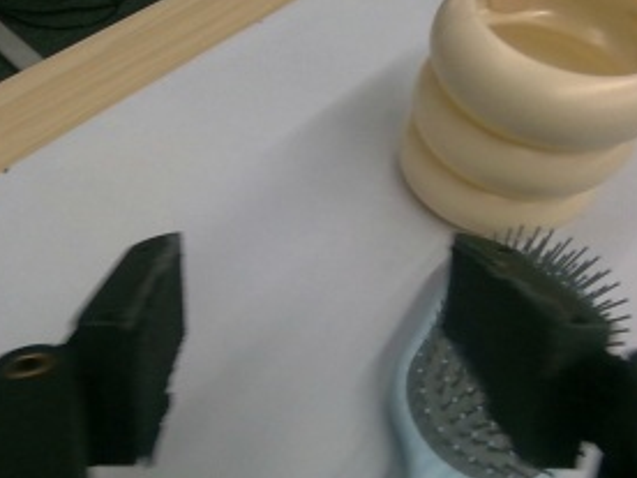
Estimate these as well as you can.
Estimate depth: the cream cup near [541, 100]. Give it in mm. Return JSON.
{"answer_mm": 196}

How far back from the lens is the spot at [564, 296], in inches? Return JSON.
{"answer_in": 3.1}

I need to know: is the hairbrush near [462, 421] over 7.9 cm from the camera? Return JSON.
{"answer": true}

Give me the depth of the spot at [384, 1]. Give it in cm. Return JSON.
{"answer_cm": 37.9}

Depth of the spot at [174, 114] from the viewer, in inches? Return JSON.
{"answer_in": 11.8}

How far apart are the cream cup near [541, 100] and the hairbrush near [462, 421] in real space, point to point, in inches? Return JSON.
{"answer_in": 4.9}

